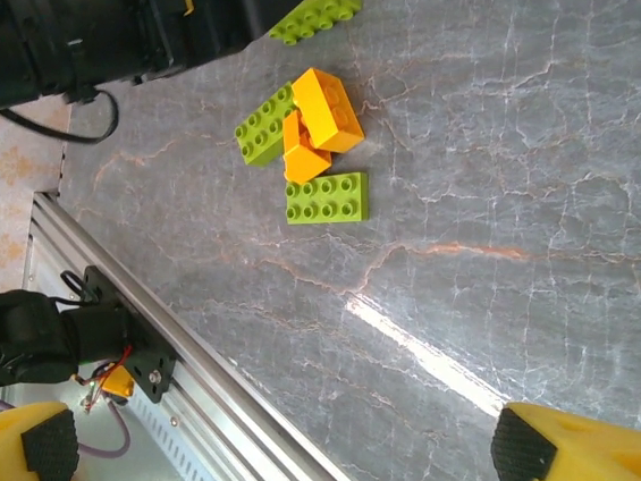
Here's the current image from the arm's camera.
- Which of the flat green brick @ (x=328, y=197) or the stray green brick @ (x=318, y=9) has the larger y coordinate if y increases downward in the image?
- The flat green brick
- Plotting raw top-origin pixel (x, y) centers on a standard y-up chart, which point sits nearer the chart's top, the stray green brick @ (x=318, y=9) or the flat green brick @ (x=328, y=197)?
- The flat green brick
